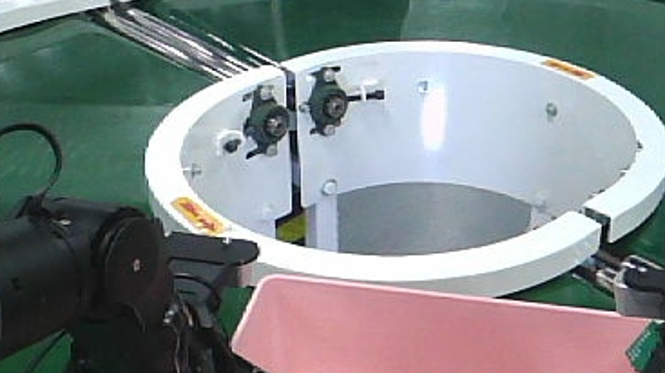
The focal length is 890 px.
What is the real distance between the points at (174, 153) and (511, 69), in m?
0.523
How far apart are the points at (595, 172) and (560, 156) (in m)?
0.074
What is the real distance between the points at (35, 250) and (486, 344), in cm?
40.1
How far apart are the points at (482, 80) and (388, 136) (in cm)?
17.4
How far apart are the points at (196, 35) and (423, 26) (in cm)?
39.5
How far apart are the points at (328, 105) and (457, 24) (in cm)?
37.7
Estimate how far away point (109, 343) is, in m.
0.465
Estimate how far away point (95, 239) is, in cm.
42.5
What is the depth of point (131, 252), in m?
0.430
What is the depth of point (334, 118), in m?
1.329
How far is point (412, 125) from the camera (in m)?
1.396
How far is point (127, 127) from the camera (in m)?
1.180
